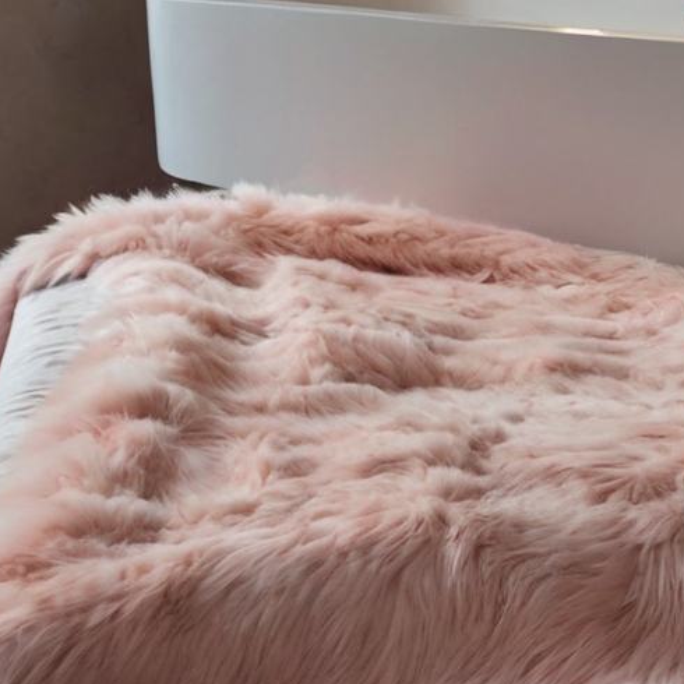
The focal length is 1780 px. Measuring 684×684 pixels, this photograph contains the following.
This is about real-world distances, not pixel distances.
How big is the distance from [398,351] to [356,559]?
0.46m

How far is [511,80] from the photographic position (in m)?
2.47

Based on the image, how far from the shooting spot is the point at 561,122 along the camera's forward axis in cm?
243

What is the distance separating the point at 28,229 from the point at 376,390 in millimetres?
2017

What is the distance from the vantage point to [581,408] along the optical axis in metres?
1.81

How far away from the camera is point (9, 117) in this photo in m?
3.69

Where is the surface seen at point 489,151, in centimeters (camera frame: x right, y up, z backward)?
(21, 27, -253)

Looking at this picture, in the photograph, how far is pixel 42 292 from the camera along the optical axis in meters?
2.35

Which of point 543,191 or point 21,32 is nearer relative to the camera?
point 543,191

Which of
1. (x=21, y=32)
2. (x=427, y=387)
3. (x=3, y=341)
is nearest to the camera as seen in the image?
(x=427, y=387)

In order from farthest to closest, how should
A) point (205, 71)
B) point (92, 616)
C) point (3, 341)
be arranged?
point (205, 71) > point (3, 341) > point (92, 616)

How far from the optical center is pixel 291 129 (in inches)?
110

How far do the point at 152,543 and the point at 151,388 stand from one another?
0.26 meters

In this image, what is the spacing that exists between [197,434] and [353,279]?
529mm

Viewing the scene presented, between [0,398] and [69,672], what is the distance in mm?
594

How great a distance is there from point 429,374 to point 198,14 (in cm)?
115

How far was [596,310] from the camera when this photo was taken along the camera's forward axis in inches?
85.0

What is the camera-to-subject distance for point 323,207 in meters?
2.45

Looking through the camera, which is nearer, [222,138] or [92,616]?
[92,616]

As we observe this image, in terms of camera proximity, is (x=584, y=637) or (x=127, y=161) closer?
(x=584, y=637)

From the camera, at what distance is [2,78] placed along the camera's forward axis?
144 inches

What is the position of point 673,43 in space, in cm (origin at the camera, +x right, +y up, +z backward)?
(43, 39, -227)

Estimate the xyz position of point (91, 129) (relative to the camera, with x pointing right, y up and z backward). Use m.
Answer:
(-0.54, 0.46, -3.82)
